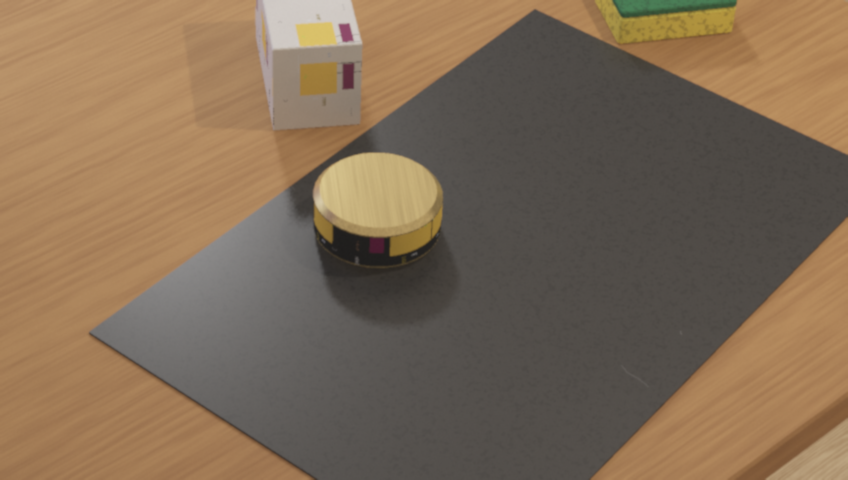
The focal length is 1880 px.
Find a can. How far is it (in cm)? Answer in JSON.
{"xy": [377, 210], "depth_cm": 121.4}
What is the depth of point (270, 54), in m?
1.304
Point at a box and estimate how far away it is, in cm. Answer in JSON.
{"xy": [310, 62], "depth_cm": 129.8}
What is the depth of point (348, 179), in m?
1.237
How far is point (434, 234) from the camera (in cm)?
123.0
